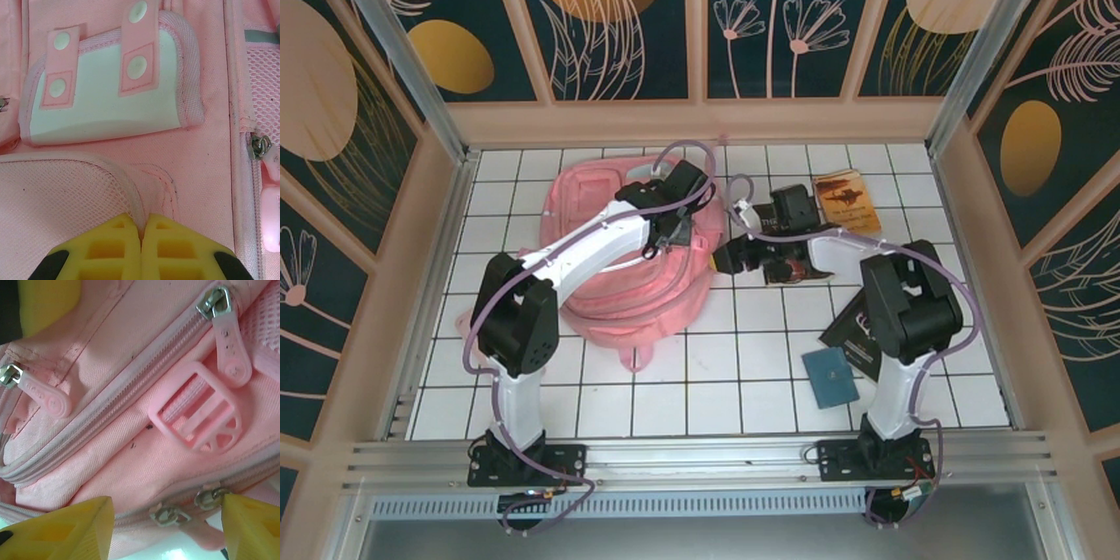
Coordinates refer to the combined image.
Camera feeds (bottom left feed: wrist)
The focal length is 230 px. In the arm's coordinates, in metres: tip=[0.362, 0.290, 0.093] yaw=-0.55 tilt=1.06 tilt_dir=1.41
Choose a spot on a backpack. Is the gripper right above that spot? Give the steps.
Backpack: at (122, 455)
Spot straight below the gripper: (183, 510)
Offset right in the picture ≈ -0.026 m
Offset up in the picture ≈ 0.027 m
Picture right, in the arm's axes = (cos(yaw), sin(yaw)) = (cos(-0.55), sin(-0.55)) = (0.853, -0.523)
Picture up, in the arm's axes = (-sin(yaw), cos(yaw)) = (0.523, 0.853)
Move = offset right * picture right + offset up * picture up = -0.026 * (0.853, -0.523) + 0.027 * (0.523, 0.853) = (-0.008, 0.037) m
New position = tip + move = (0.362, 0.290) + (-0.008, 0.037) = (0.354, 0.327) m
Length of the move = sqrt((-0.008)^2 + 0.037^2) = 0.038 m
Lined up (within 0.02 m)? 0.038 >= 0.02, so no
